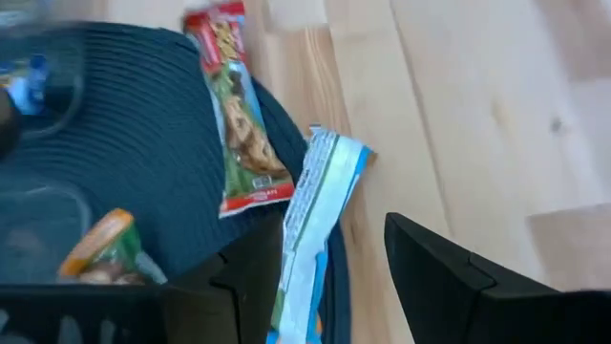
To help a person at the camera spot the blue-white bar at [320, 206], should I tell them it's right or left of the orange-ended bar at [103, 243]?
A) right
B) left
A)
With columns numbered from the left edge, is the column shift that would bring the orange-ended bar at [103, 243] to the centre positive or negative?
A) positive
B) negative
A)
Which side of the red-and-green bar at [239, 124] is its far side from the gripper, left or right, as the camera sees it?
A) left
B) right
A)
